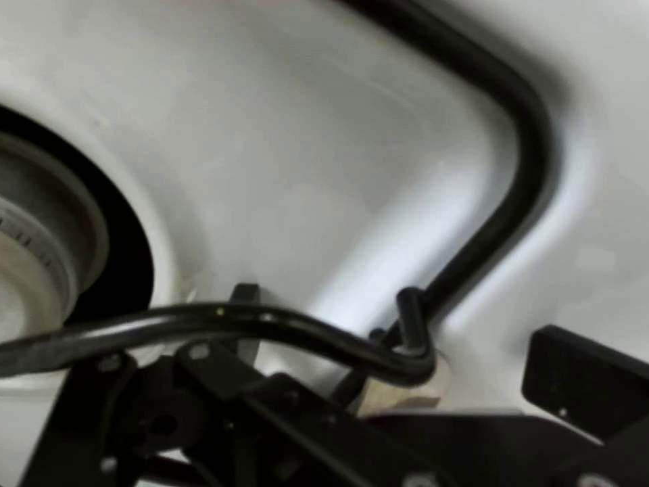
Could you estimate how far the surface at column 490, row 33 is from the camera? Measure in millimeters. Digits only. 101
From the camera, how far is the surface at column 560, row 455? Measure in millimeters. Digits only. 86
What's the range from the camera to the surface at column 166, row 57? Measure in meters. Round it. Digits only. 0.11
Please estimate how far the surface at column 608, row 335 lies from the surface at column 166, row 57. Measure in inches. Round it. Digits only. 5
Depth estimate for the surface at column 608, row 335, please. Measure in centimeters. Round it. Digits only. 14
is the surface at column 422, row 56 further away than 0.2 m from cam no
